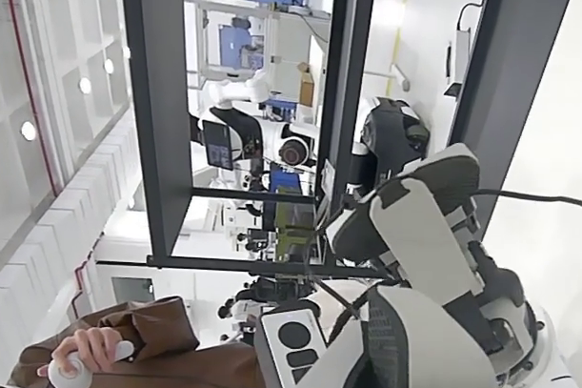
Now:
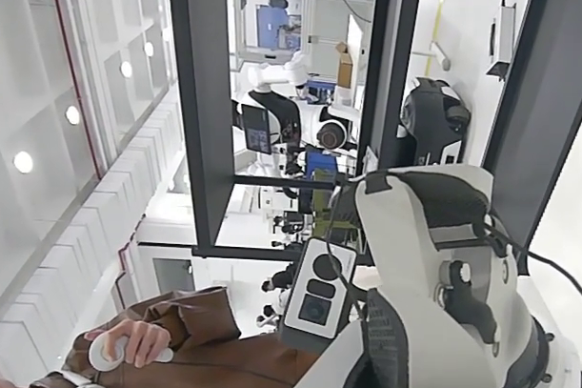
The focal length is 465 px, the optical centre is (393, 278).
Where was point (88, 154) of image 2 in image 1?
[43, 171]
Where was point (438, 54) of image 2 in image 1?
[398, 76]
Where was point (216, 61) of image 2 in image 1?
[174, 76]
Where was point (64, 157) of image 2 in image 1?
[18, 174]
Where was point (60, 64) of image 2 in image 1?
[16, 79]
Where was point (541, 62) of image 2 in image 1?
[492, 81]
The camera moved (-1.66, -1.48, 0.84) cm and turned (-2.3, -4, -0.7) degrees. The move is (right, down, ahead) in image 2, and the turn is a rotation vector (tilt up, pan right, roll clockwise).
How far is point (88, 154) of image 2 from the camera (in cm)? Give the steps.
Match in image 1: (43, 171)
Lens distortion: too large to triangulate
Depth by eye ≈ 434.8 cm
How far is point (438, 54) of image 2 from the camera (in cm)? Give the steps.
Match in image 1: (398, 76)
Lens distortion: small
With the camera's turn undone = (398, 76) rotated by (2.3, 4, 0.7) degrees = (434, 53)
Shift in x = 434 - 438 = -4 px, too small to triangulate
Depth by eye ≈ 241.9 cm
